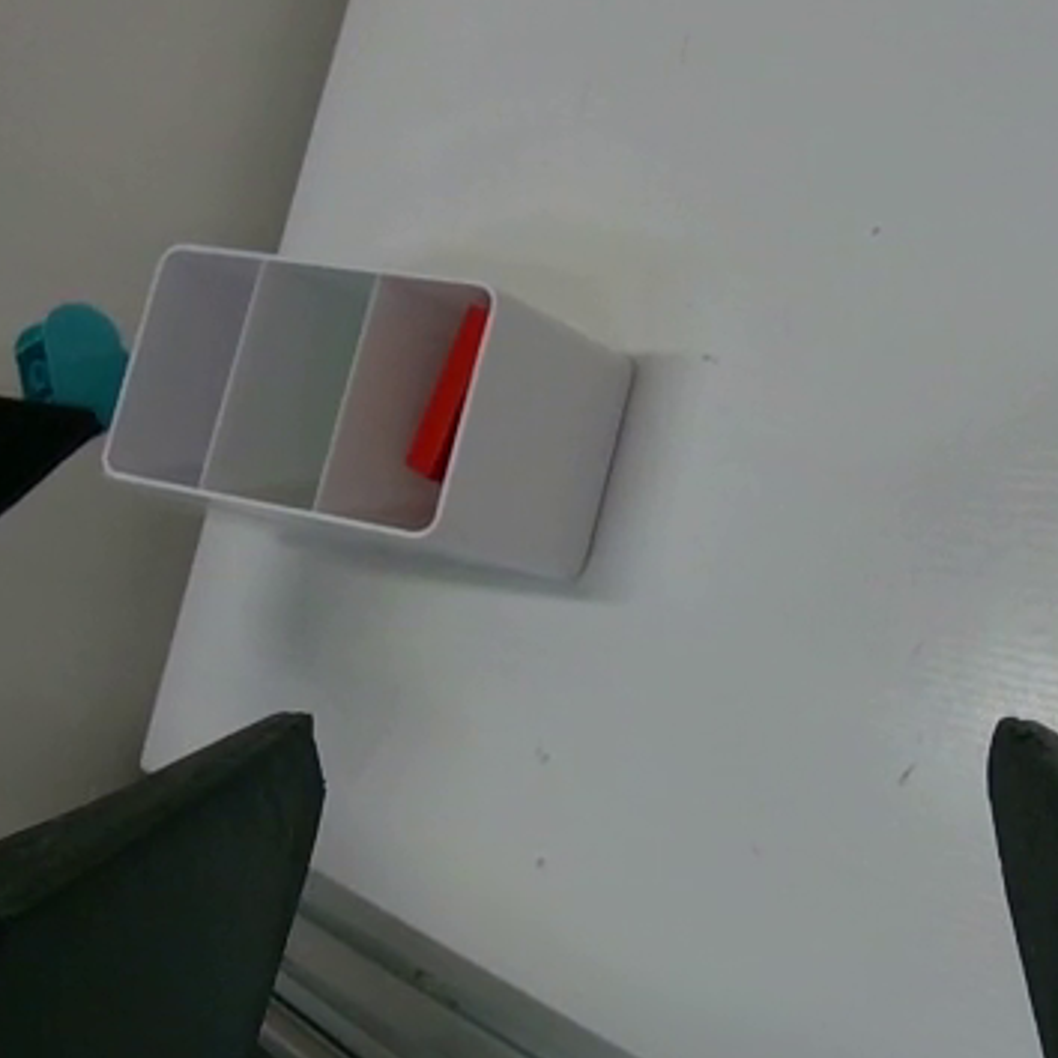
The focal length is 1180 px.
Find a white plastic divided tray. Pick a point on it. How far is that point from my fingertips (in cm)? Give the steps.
Where the fingertips would meet: at (649, 746), depth ~ 14.9 cm
White plastic divided tray: at (282, 378), depth ~ 45.5 cm
Ahead = object depth - fingertip depth = 45.5 - 14.9 = 30.6 cm
Right of the fingertips ~ -15.5 cm
Down from the fingertips ~ -10.4 cm
Total distance = sqrt(ahead**2 + right**2 + down**2) = sqrt(30.6**2 + (-15.5)**2 + (-10.4)**2) = 35.8 cm
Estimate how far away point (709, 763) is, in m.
0.38
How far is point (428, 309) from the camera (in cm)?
43.5
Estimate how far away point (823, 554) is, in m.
0.37
